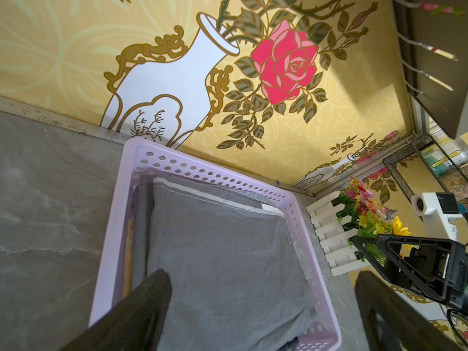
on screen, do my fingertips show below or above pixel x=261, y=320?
Above.
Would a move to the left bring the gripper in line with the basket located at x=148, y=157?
yes
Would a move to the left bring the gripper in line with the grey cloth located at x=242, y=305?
yes
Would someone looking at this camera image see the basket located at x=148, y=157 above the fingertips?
Yes.
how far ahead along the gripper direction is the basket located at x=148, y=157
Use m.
0.163 metres.
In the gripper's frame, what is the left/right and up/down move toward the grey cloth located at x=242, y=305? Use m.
Left by 0.022 metres, down by 0.163 metres.
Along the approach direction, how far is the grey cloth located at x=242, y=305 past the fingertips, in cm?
About 8.5 centimetres.
